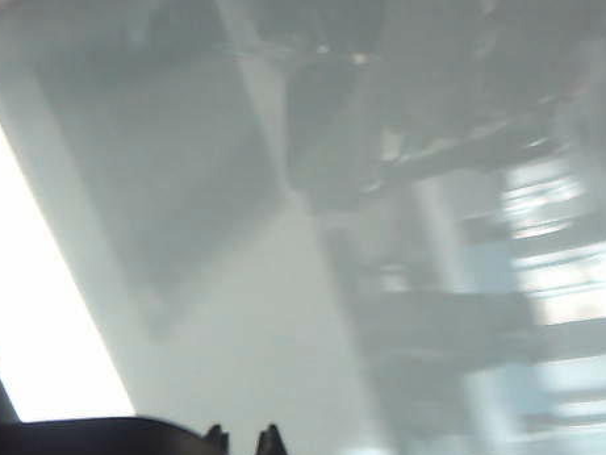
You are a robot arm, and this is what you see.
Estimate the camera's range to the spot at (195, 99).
approx. 295 millimetres
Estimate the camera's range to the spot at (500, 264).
approx. 297 millimetres
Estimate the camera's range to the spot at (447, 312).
approx. 311 millimetres
